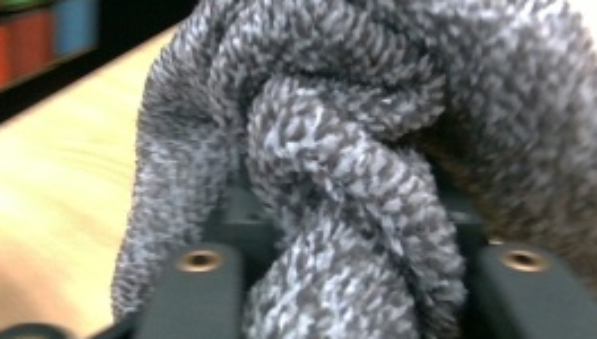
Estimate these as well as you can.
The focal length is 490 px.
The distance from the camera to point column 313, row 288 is 68 millimetres.
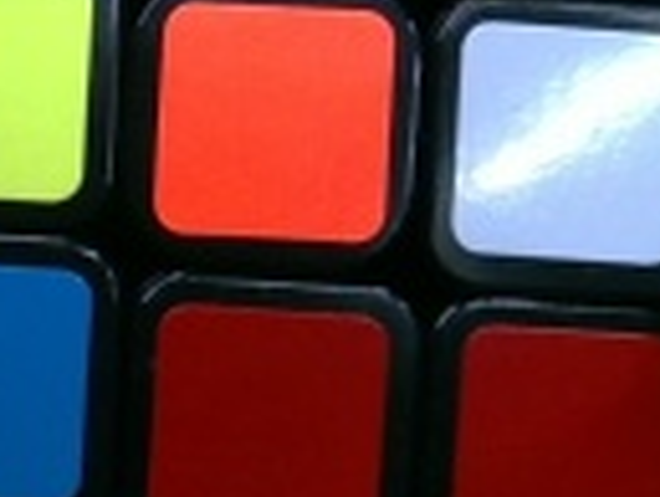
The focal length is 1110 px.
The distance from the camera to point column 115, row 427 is 77 millimetres.
